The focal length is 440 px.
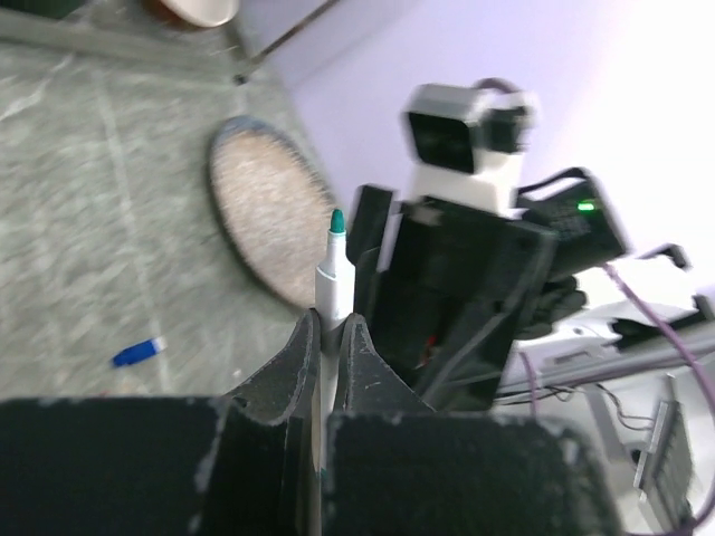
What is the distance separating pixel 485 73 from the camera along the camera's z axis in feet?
2.269

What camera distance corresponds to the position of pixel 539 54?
661mm

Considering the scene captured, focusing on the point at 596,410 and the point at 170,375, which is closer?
the point at 170,375

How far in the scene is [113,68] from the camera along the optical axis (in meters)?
0.421

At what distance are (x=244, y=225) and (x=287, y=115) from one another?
30.5 centimetres

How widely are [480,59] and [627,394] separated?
0.636 m

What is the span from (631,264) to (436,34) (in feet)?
1.569

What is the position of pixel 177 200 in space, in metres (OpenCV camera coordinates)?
(-0.178, -0.070, 0.434)

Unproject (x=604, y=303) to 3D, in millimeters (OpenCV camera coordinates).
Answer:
(219, 28, 382)

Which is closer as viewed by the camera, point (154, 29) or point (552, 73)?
point (154, 29)

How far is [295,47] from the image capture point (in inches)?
30.13

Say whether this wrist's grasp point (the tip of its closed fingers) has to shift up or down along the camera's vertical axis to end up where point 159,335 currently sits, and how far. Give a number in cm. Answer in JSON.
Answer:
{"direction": "down", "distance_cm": 3.6}

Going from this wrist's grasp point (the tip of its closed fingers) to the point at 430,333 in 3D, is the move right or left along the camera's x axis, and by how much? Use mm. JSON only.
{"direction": "right", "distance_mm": 48}

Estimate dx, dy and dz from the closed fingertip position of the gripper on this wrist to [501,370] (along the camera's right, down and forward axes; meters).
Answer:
(0.080, 0.033, 0.075)

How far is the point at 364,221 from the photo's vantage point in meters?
0.246

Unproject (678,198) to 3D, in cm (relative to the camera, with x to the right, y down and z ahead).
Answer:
(50.2, -11.3, 67.2)

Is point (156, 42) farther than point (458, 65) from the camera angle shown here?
No

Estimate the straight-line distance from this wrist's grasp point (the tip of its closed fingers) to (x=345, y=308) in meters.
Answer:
0.013

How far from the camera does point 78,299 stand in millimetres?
314

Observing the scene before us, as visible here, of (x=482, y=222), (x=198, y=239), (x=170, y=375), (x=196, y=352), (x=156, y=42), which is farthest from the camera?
(x=156, y=42)

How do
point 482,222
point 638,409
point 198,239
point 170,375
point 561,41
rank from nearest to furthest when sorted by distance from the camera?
point 482,222 → point 170,375 → point 198,239 → point 561,41 → point 638,409

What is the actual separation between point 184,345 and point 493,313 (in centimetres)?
27.9

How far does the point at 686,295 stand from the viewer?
435 mm

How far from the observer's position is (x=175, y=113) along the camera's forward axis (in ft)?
1.576

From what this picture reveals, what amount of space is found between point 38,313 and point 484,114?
302 millimetres

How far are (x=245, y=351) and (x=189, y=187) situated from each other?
18.1 centimetres

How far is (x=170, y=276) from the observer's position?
393mm
